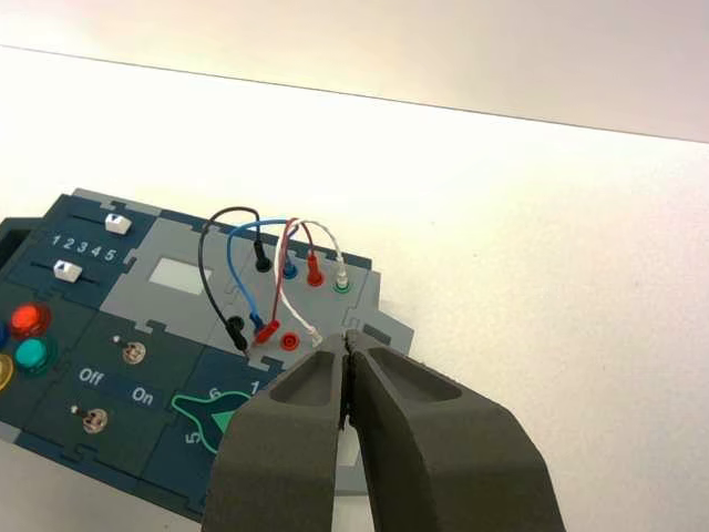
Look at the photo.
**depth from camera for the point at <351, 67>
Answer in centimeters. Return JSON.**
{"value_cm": 59.8}

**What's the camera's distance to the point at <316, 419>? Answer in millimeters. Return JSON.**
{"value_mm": 80}

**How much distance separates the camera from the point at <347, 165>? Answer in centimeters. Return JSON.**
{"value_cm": 56.1}

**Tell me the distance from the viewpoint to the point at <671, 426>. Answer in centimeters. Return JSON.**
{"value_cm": 39.6}

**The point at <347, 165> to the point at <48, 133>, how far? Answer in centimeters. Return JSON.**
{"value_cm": 41.7}

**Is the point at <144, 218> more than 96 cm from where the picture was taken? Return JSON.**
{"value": false}

